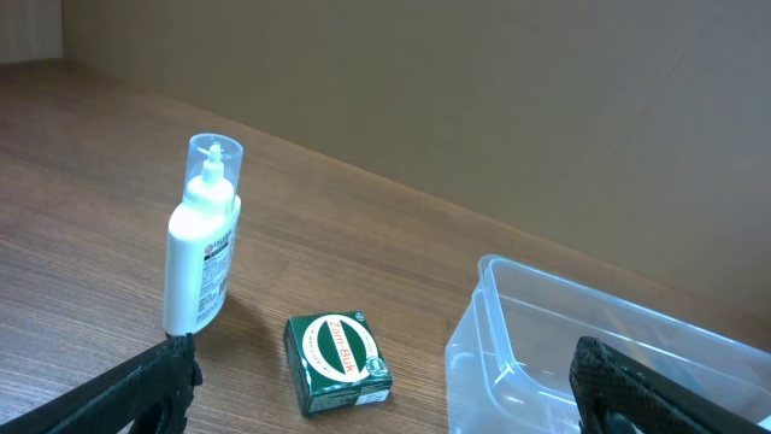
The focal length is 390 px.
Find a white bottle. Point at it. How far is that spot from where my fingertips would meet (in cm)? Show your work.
Where the fingertips would meet: at (382, 356), depth ≈ 9.5 cm
White bottle: at (205, 217), depth ≈ 23.0 cm
Forward = object depth - fingertip depth = 23.0 - 9.5 = 13.5 cm
Right of the fingertips ≈ -10.6 cm
Down from the fingertips ≈ -3.4 cm
Distance = sqrt(forward^2 + right^2 + down^2) = sqrt(13.5^2 + (-10.6)^2 + (-3.4)^2) = 17.5 cm
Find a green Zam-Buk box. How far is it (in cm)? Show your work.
Pixel: (341, 375)
Edge pixels: (329, 314), (347, 405)
Apparent span = sqrt((347 - 329)^2 + (405 - 314)^2) = 93 px
Real span ≈ 6.5 cm
Distance = focal length * real span / apparent span = 390 * 6.5 / 93 = 27.3 cm
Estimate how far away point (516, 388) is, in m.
0.203
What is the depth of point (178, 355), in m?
0.087
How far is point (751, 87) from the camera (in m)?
0.511
